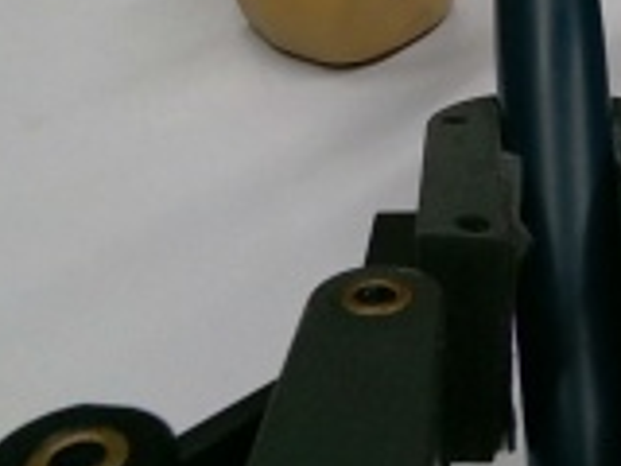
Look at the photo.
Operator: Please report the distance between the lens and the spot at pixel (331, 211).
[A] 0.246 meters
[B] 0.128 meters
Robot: [A]
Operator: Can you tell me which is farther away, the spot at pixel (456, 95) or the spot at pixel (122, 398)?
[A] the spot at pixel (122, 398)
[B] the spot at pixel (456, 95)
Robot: [B]
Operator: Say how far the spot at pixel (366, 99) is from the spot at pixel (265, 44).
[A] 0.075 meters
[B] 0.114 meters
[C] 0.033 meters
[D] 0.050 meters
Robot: [D]
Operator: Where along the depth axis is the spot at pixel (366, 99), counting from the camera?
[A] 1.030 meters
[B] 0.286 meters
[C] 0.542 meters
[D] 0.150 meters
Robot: [B]
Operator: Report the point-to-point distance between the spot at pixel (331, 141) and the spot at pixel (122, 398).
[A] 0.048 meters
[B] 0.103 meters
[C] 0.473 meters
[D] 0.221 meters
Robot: [B]
